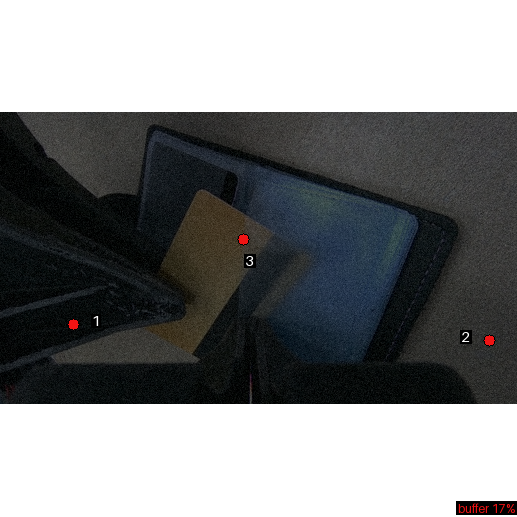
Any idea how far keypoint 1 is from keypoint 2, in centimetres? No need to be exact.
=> About 15 centimetres.
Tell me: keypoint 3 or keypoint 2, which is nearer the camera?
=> Keypoint 2.
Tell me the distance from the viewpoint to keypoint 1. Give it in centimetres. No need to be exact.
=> About 13 centimetres.
